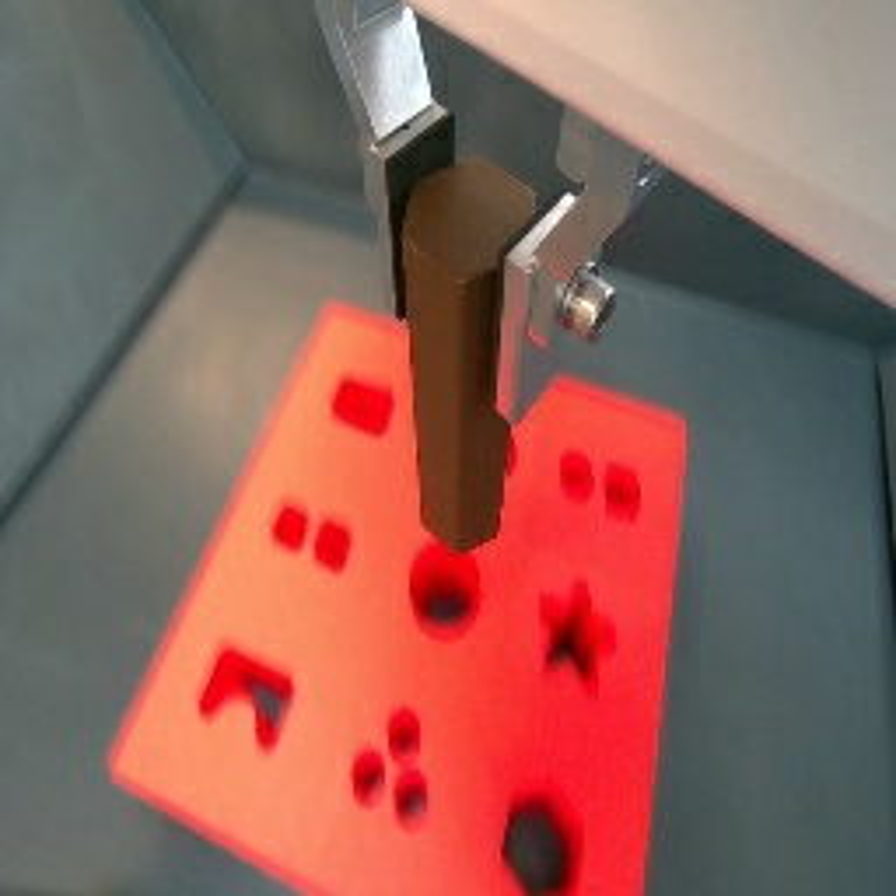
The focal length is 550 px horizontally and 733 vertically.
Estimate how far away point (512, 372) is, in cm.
12.8
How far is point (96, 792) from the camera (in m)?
0.285
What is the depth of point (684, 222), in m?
0.397
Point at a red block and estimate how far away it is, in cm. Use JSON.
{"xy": [348, 701], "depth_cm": 25.4}
